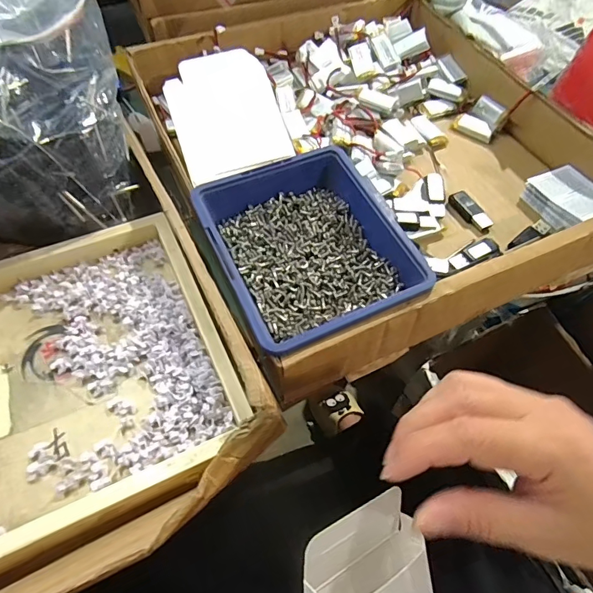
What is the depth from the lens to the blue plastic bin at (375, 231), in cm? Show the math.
Opposite edges: (225, 277), (385, 205)
Physical size parallel to the image plane ~ 12.5 cm
Apparent size = sqrt((385 - 225)**2 + (277 - 205)**2) = 175 px
Focal length ~ 430 px
Depth = focal length * physical size / apparent size = 430 * 12.5 / 175 = 30.7 cm
